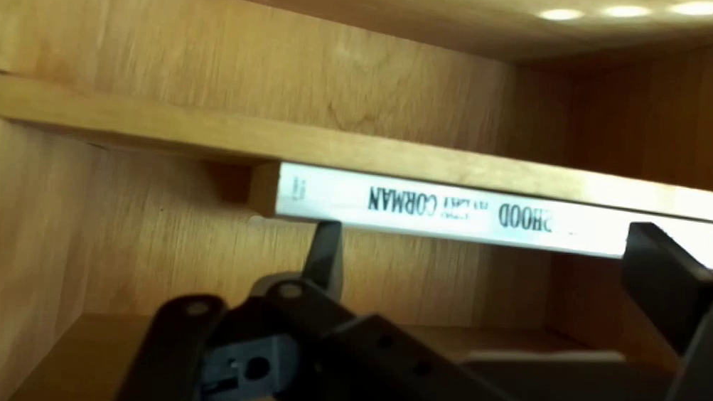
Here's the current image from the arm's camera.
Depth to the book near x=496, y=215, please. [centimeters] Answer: 15.7 cm
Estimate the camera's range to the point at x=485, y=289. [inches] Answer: 12.2 in
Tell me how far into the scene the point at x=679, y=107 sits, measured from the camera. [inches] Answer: 9.7 in
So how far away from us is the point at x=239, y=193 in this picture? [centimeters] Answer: 26.7 cm
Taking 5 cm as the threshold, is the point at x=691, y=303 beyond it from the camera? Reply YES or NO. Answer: YES
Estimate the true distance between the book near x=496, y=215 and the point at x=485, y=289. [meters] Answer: 0.164 m
